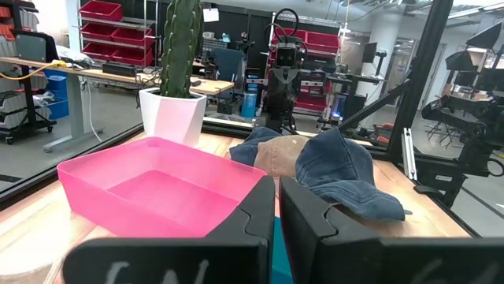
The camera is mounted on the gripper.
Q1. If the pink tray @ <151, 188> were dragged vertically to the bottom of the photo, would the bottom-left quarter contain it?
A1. Yes.

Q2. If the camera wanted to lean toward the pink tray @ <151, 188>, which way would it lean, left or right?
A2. Left.

